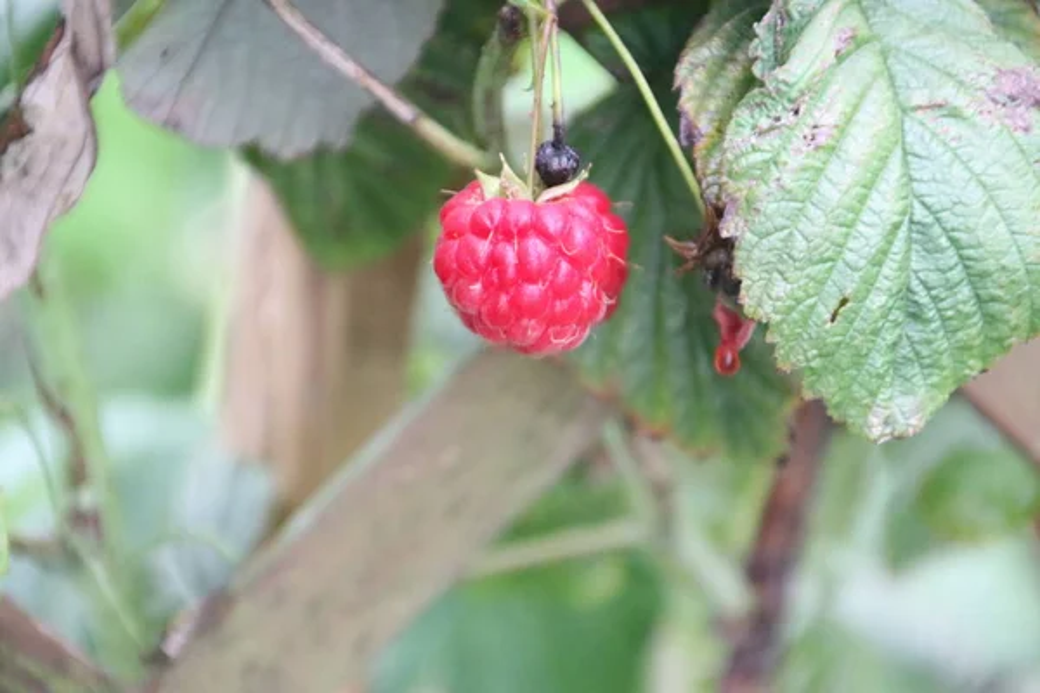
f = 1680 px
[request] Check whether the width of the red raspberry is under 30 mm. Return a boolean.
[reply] true
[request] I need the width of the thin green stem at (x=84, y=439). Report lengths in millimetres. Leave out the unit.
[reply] 5
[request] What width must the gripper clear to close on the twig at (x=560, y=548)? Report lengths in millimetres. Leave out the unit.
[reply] 5
